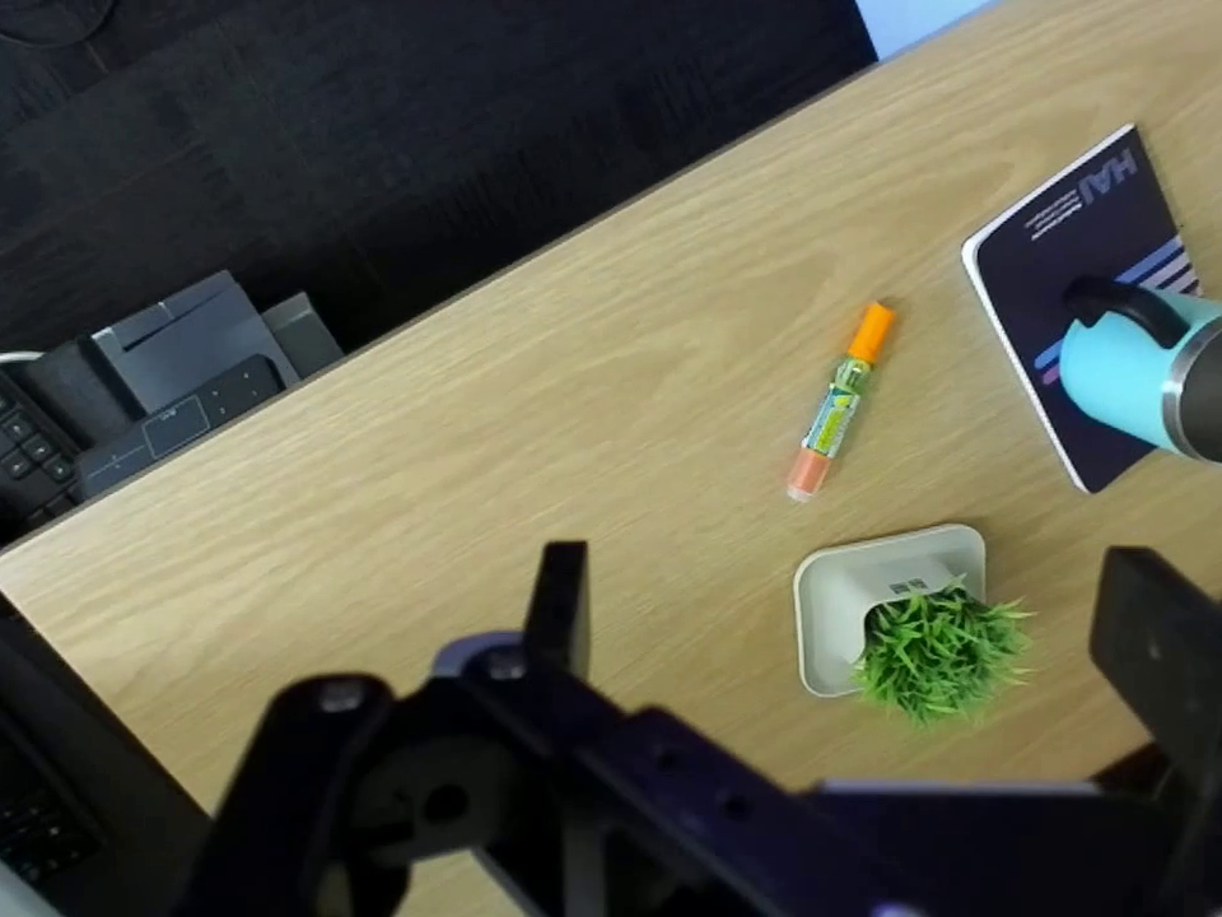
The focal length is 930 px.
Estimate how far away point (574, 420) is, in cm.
57.1
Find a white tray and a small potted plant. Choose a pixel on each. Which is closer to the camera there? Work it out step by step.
White tray: at (820, 613), depth ≈ 64.8 cm
Small potted plant: at (943, 651), depth ≈ 58.2 cm
Comparison: 58.2 < 64.8
Answer: small potted plant
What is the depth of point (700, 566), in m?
0.620
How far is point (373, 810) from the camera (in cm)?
10.5
